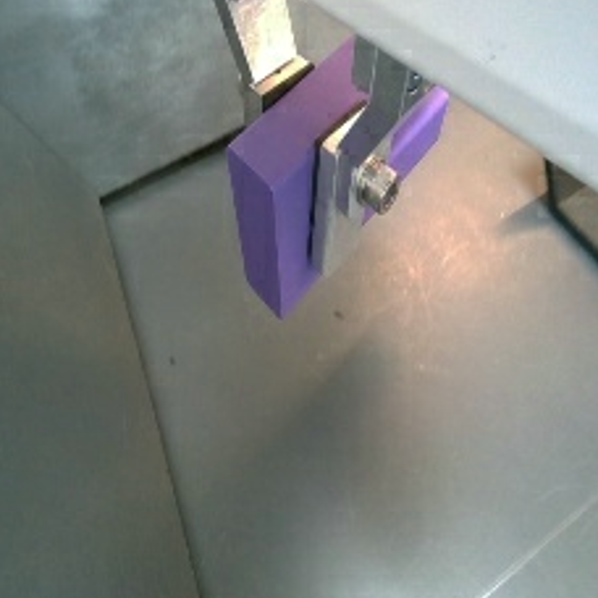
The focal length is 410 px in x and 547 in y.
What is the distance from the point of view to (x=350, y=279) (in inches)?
9.51

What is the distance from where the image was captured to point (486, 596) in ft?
0.56

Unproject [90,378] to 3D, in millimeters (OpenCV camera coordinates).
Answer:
(-95, 27, 182)

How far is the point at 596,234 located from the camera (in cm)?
24.2

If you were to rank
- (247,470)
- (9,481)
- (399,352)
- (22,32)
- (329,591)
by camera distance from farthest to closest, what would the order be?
(22,32) → (399,352) → (247,470) → (329,591) → (9,481)

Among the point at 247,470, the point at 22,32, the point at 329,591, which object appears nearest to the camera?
the point at 329,591

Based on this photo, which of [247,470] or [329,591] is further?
[247,470]

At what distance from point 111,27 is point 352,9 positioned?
0.788 ft

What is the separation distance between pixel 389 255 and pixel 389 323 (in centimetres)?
3.6

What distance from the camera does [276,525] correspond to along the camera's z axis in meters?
0.18

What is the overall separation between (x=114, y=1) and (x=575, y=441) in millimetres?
320

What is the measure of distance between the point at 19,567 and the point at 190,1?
0.26 m

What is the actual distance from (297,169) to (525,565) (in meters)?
0.16

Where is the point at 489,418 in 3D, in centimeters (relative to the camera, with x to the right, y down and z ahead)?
(9.2, 4.4, 20.3)

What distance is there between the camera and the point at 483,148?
0.941 feet

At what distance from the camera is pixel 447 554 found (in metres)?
0.18

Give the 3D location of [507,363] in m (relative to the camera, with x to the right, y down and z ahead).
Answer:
(0.107, 0.025, 0.216)

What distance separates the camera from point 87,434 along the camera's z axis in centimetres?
16.5

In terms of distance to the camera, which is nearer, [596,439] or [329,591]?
[329,591]

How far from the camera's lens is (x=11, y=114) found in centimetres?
24.4

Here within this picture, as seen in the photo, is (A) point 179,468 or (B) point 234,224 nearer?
(A) point 179,468

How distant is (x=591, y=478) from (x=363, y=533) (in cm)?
10.5

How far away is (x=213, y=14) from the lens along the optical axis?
27.8 centimetres
